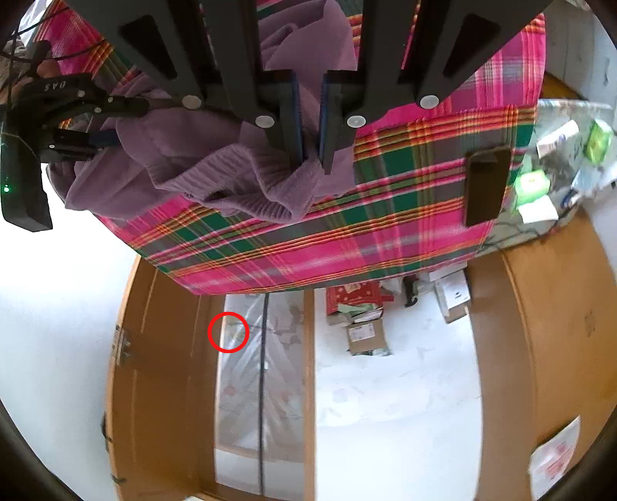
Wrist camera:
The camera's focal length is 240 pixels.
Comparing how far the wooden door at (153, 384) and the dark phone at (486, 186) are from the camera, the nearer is the dark phone.
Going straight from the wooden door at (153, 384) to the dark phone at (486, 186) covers 153.7 cm.
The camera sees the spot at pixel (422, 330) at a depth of 120.5 cm.
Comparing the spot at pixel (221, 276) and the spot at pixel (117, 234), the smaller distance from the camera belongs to the spot at pixel (117, 234).
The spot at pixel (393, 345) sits 120.3 cm from the camera.
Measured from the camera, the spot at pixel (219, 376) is 157.6 cm away.
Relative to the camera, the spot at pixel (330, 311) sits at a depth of 119.8 cm.
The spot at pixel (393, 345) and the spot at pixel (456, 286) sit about 50.1 cm from each other.
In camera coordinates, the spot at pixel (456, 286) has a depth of 114.6 cm.
